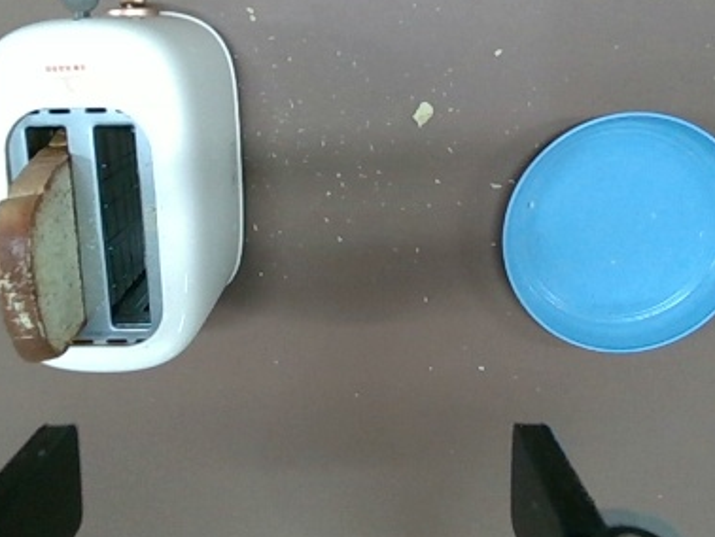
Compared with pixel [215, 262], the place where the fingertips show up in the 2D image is lower.
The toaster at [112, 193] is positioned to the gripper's left.
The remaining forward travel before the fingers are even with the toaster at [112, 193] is 31.6 centimeters.
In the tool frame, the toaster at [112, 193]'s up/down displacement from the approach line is 1.5 centimeters up.
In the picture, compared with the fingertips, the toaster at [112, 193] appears higher.
